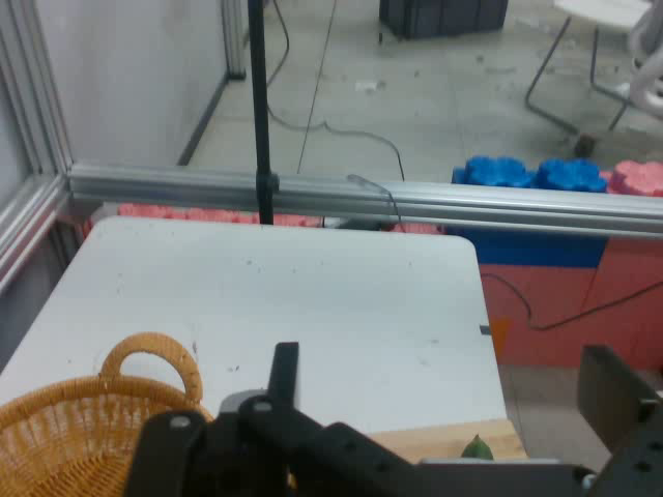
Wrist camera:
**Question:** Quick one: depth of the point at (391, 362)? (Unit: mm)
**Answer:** 753 mm

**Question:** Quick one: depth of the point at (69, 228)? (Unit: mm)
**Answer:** 1085 mm

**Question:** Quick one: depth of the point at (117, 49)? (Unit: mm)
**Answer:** 1539 mm

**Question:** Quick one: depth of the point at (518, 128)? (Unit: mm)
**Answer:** 3138 mm

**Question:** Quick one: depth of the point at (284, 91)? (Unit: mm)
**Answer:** 3461 mm

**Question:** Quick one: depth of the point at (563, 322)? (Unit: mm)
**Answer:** 1551 mm

